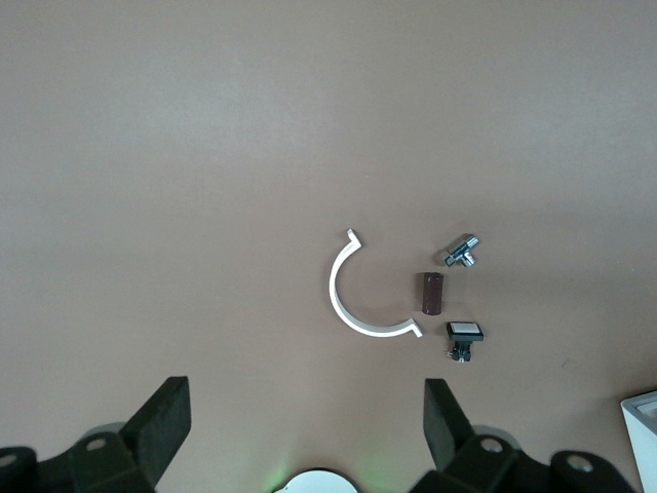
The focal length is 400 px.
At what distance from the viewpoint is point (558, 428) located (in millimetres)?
667

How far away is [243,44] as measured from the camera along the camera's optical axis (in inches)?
22.05

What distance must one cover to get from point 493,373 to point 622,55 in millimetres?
496

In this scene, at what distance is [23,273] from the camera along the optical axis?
66.5 centimetres

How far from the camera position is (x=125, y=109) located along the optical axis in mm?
591

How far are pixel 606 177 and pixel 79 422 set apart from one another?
3.196 feet

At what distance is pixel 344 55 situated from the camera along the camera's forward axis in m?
0.555

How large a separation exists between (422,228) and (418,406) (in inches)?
12.08

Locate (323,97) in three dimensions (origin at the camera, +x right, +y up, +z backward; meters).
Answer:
(-0.011, 0.220, -0.569)

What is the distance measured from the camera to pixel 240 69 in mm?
568

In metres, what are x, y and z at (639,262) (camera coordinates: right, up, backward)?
(0.463, -0.017, -0.595)

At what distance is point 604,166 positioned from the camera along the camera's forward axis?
1.857 feet

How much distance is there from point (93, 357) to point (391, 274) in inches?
21.20

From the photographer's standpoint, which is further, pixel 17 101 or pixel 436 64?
pixel 17 101

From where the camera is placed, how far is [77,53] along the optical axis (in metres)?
0.577

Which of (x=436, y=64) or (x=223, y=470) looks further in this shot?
(x=223, y=470)

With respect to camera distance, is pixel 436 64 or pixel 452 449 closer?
pixel 452 449
